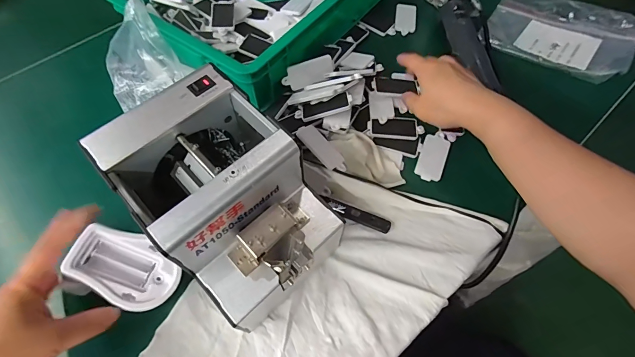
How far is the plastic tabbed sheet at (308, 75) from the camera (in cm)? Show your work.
Edges: (281, 82), (334, 64)
Actual size ≈ 7.2 cm
Apparent size = √((334 − 281)² + (82 − 64)²) = 56 px
Focal length ≈ 340 px
Depth = focal length × actual size ÷ apparent size = 340 × 7.2 ÷ 56 = 43.7 cm
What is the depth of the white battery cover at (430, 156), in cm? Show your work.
Edges: (440, 131), (426, 180)
Actual size ≈ 6.5 cm
Apparent size = √((440 − 426)² + (180 − 131)²) = 51 px
Depth = focal length × actual size ÷ apparent size = 340 × 6.5 ÷ 51 = 43.3 cm
